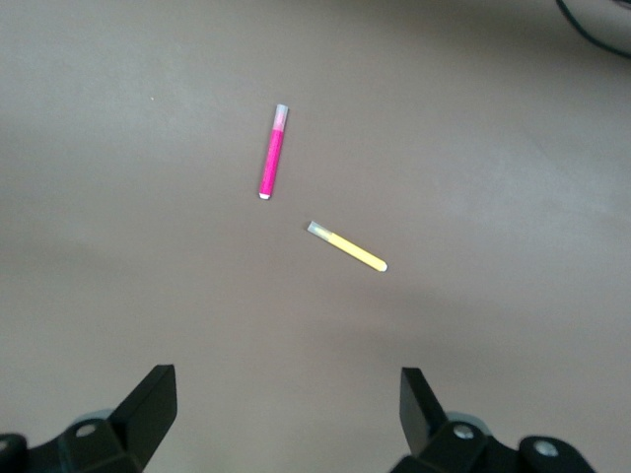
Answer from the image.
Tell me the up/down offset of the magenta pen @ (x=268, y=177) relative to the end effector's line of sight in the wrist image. Target offset 10.1 centimeters up.
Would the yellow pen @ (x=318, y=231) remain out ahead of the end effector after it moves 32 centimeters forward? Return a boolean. True
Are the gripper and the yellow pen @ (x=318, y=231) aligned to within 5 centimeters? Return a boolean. True
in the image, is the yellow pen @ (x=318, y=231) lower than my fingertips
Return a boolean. False.
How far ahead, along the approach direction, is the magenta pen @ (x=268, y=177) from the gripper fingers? The magenta pen @ (x=268, y=177): 39.8 centimeters.
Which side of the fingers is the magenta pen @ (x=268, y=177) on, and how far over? Maybe 5.6 centimeters left.
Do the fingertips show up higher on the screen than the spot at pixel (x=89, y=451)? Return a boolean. True.
